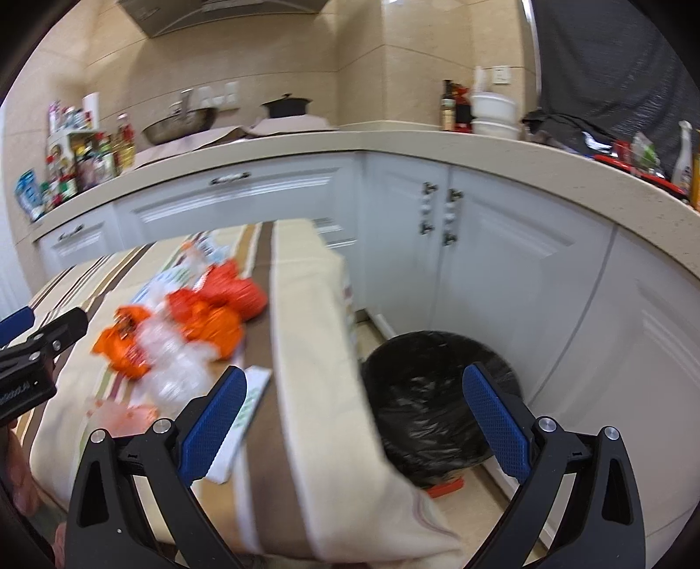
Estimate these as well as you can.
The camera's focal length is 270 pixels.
Query: Depth ordering question: the black-lined bin @ (438, 394) in front of the white packet @ (245, 416) relative to the camera?
Result: no
Query: Depth ordering question: the spot at pixel (123, 288) in front of the spot at pixel (243, 429) relative to the camera?
Result: no
Query: Depth ordering question: the spot at pixel (581, 268) in front of the spot at pixel (323, 151) relative to the camera?
Result: yes
Query: Depth ordering question: the spot at pixel (152, 374) in front of the spot at pixel (240, 137) relative to the camera?
Result: yes
Query: is the spot at pixel (289, 72) further away than 2300 mm from cam
Result: no
Query: How far apart, point to point, are the spot at pixel (323, 151) and the white packet @ (245, 416) in mm? Digits only.
Result: 755
Query: What is the distance between the black-lined bin @ (438, 394) and the spot at pixel (152, 374), measured point to point in mm? Digits only.
Result: 482
